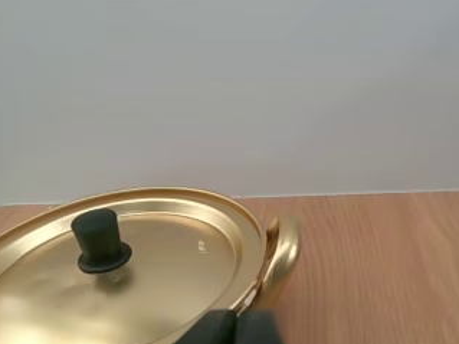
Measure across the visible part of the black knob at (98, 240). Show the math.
Actual size ≈ 3.1 cm
Edges: (89, 211), (109, 271)
Size in pixels = √((109 - 89)² + (271 - 211)²) = 63 px
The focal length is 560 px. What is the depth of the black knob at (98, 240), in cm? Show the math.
Depth = focal length × actual size / size in pixels = 560 × 3.1 / 63 = 27.6 cm
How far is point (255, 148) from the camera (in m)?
0.48
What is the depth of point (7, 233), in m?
0.32
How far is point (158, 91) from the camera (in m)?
0.46
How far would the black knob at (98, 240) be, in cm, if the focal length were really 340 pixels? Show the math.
Depth = focal length × actual size / size in pixels = 340 × 3.1 / 63 = 16.7 cm
